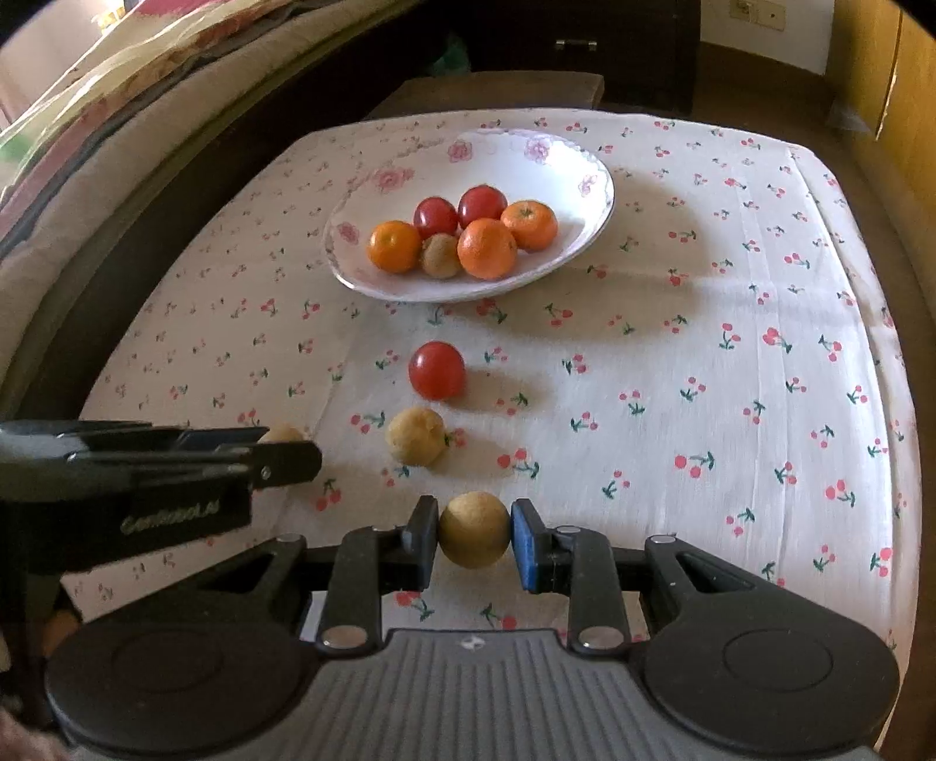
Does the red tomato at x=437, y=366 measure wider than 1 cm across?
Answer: yep
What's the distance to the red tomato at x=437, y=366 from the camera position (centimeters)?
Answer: Looks like 20.5 cm.
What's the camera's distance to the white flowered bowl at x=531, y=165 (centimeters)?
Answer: I'd say 28.5 cm.
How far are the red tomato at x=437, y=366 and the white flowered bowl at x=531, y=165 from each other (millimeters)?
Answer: Looks like 187 mm.
